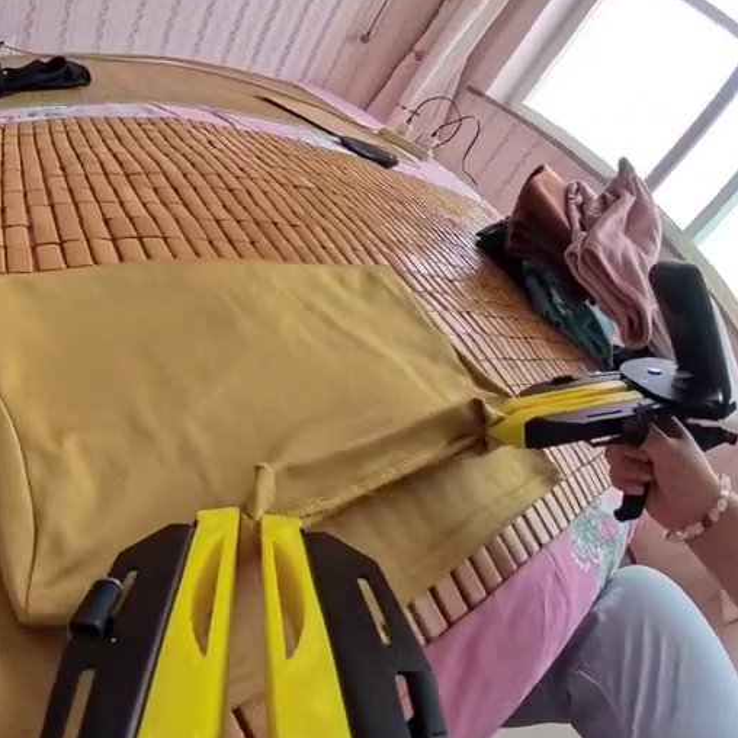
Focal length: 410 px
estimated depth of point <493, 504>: 37 cm
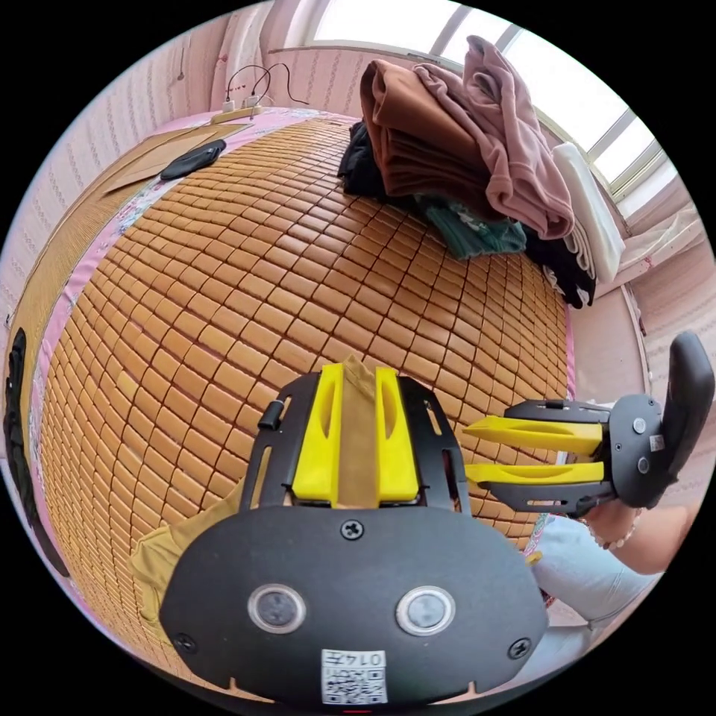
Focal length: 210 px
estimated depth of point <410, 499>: 6 cm
